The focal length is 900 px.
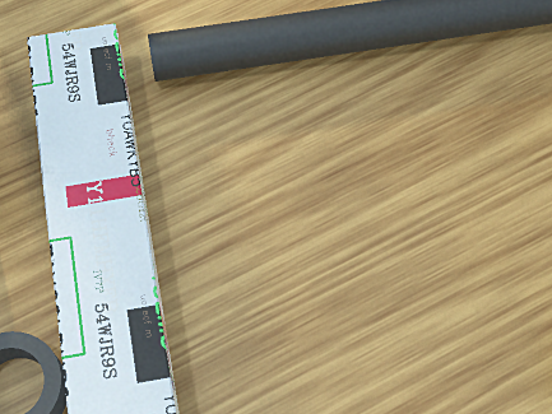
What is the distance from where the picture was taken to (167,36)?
1.511 feet

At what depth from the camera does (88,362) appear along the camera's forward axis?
381 mm

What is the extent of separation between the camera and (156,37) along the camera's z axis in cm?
46.0

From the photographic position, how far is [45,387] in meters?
0.392

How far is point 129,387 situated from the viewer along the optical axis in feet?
1.237

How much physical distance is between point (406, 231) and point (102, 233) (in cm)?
14.9

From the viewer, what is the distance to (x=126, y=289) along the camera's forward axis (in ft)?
1.294

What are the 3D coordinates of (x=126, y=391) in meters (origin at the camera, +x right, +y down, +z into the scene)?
(-0.063, 0.078, 0.376)

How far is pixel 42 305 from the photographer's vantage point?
427 mm

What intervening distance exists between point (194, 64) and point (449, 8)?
0.442 feet

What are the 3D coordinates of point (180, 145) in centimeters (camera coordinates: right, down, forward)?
(-4.9, -3.2, 46.4)

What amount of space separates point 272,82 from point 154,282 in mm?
140

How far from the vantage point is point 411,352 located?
1.391ft

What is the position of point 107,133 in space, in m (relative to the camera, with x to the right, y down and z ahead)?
(-0.080, -0.035, 0.425)

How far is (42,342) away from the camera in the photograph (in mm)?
400
